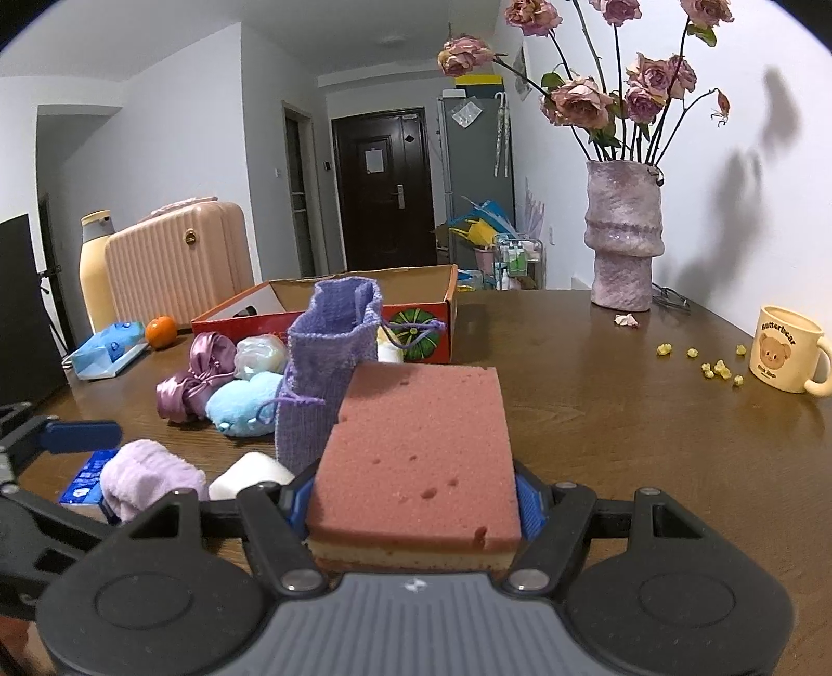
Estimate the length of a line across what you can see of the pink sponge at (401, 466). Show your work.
Physical size ≈ 6.2 cm
Edge pixels: (320, 464), (514, 470)
Size in the image = √((514 − 320)² + (470 − 464)²) = 194 px
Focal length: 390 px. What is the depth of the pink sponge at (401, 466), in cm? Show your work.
Depth = focal length × physical size / size in the image = 390 × 6.2 / 194 = 12.5 cm
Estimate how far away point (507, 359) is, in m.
0.422
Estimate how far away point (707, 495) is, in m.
0.198
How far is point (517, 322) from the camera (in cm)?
52.6
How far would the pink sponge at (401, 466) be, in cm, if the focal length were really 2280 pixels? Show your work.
Depth = focal length × physical size / size in the image = 2280 × 6.2 / 194 = 72.9 cm
